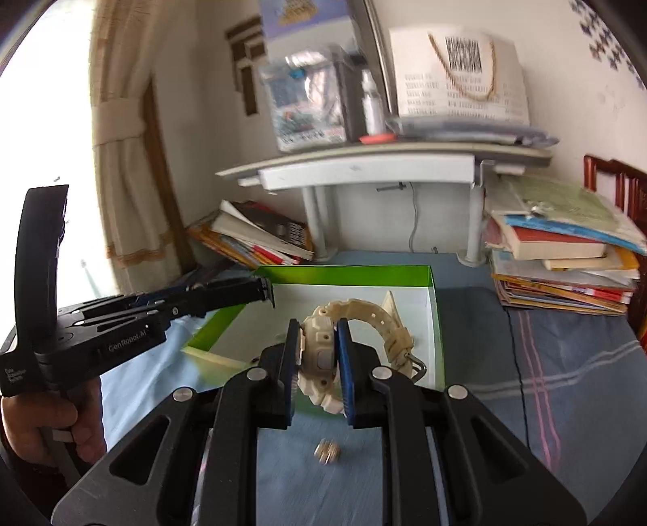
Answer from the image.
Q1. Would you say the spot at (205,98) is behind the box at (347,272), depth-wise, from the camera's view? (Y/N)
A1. Y

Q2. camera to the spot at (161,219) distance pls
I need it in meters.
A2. The camera is 0.468 m from the spot at (161,219).

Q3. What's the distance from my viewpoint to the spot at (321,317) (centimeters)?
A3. Approximately 12.5 cm.

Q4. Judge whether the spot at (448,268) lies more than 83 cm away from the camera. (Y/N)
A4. N

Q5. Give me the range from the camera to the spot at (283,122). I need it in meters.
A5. It's about 0.382 m away.

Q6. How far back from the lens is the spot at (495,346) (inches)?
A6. Looks like 9.9 in.

